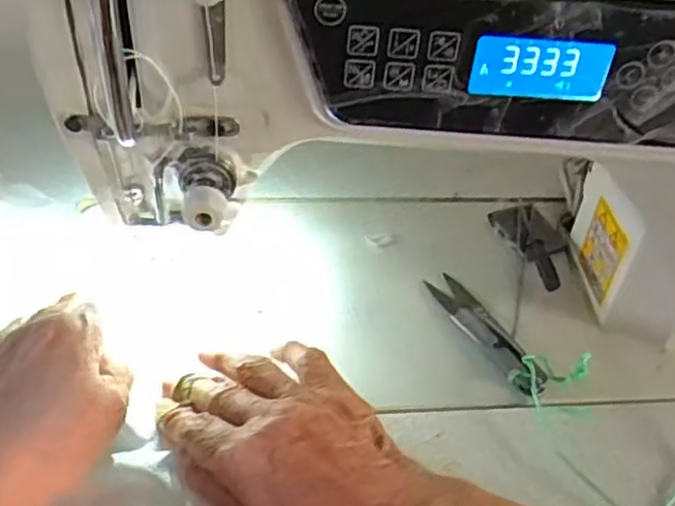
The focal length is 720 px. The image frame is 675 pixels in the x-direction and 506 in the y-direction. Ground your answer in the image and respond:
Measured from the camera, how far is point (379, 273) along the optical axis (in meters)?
0.446

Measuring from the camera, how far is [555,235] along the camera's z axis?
1.556 ft

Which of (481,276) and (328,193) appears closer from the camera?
(481,276)

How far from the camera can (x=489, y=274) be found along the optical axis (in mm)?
443

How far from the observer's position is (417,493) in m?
0.292

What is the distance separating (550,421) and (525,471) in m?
0.030

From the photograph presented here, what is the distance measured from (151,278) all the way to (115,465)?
0.126 m

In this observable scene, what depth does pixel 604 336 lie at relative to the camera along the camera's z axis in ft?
1.361

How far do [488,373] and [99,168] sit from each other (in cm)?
22.3

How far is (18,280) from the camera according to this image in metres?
0.398

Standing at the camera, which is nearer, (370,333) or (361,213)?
(370,333)

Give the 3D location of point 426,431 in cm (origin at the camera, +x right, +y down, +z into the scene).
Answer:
(4.5, 9.1, 36.4)

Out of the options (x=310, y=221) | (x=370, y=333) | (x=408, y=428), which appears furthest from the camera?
(x=310, y=221)

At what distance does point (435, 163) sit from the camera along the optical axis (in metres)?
0.516

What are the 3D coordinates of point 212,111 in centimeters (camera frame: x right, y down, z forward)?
(-5.1, -5.8, 29.7)

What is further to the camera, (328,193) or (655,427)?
(328,193)

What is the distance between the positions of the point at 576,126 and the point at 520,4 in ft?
0.200

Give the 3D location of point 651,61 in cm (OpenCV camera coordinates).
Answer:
(12.7, -7.7, 28.5)

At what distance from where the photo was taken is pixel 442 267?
44.7 cm

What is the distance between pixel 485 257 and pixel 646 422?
0.138 meters

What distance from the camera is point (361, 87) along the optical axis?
28.8cm

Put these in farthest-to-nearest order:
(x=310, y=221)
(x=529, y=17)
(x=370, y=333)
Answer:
(x=310, y=221), (x=370, y=333), (x=529, y=17)

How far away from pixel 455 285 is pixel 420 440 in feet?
0.364
